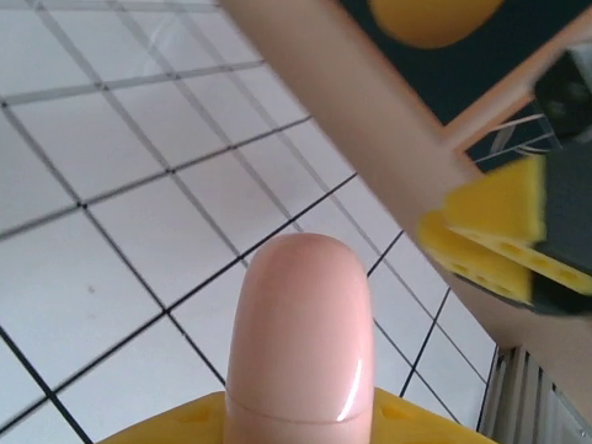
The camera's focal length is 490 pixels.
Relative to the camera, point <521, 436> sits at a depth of 57 centimeters.
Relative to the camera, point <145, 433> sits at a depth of 7 centimeters.
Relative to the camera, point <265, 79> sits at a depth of 65 centimeters.
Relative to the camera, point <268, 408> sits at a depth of 6 centimeters.
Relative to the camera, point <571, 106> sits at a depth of 24 centimeters.
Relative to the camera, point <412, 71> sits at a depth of 66 centimeters.
